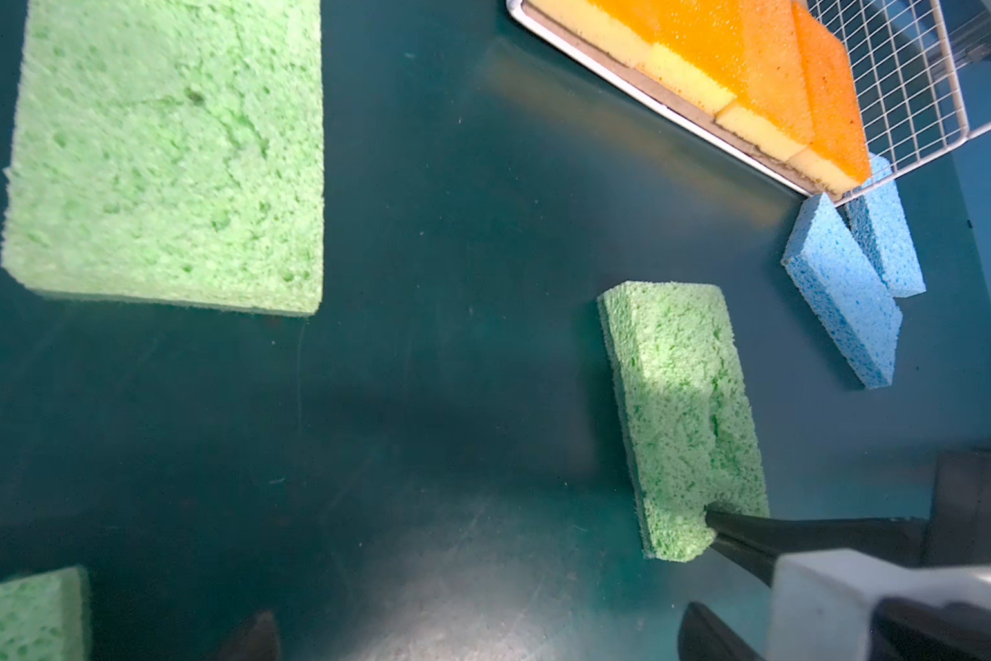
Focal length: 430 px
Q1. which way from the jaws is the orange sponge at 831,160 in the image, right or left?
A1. right

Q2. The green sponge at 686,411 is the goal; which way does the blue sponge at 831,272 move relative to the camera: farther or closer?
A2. closer

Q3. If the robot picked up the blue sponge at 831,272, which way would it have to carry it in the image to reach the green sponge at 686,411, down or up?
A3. down

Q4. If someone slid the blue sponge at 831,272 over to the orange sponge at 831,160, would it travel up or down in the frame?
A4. up

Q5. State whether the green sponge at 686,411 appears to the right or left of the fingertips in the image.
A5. right

